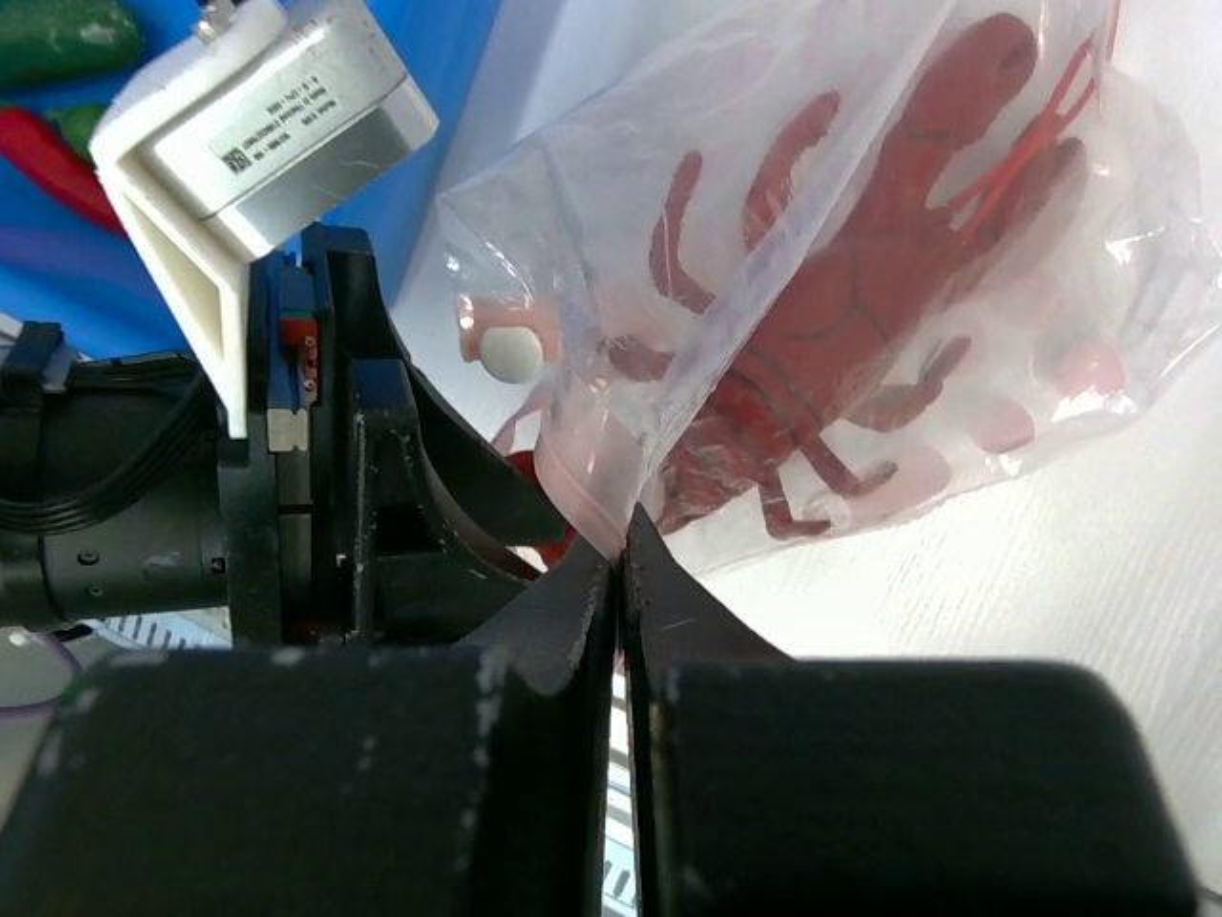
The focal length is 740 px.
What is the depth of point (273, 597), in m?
0.17
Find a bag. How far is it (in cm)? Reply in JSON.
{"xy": [1007, 300], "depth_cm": 34.7}
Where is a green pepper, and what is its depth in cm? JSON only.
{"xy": [52, 39], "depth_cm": 39.3}
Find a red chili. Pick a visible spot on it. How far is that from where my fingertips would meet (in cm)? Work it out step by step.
Where the fingertips would meet: pixel (602, 532), depth: about 14.9 cm
Red chili: pixel (41, 153), depth: about 37.7 cm
Ahead = object depth - fingertip depth = 37.7 - 14.9 = 22.8 cm
Right of the fingertips: about -28.5 cm
Down from the fingertips: about -16.4 cm
Distance = sqrt(ahead^2 + right^2 + down^2) = sqrt(22.8^2 + (-28.5)^2 + (-16.4)^2) = 40.0 cm
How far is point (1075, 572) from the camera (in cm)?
34.4
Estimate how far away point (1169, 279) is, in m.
0.34
